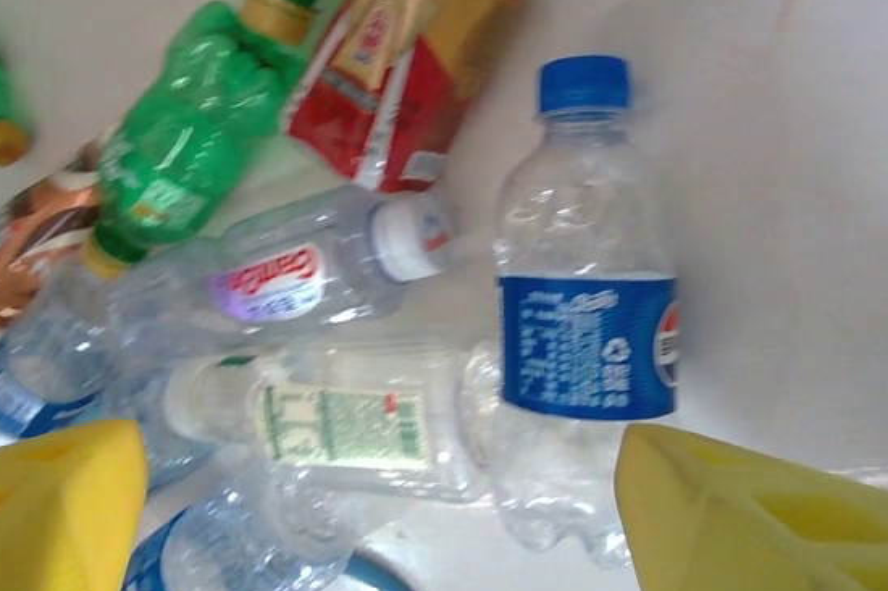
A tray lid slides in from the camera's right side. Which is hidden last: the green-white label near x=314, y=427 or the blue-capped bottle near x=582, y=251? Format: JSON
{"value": "the green-white label"}
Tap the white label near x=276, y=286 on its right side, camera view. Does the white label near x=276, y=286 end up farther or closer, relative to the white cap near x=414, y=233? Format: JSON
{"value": "farther"}
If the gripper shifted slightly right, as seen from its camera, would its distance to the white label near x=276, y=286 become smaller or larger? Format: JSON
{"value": "larger"}
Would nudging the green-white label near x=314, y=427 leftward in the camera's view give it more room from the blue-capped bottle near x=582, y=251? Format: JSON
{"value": "yes"}
